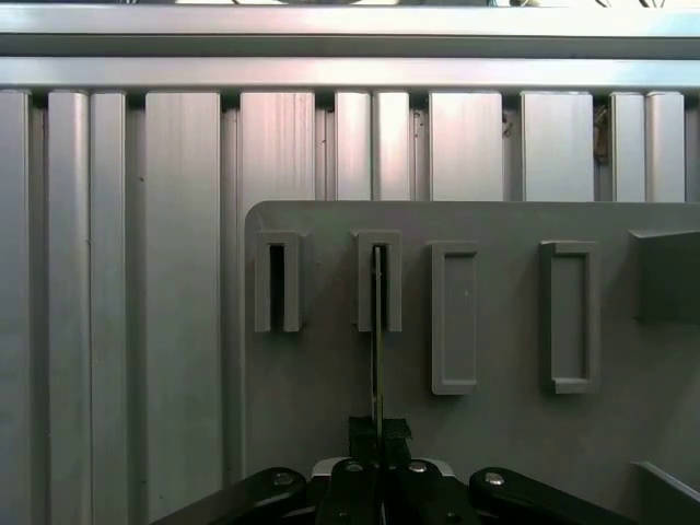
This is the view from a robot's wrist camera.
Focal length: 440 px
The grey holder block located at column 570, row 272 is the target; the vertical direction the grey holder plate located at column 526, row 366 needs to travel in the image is up.
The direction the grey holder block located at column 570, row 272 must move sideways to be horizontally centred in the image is left.
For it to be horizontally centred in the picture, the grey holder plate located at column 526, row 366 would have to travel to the left.
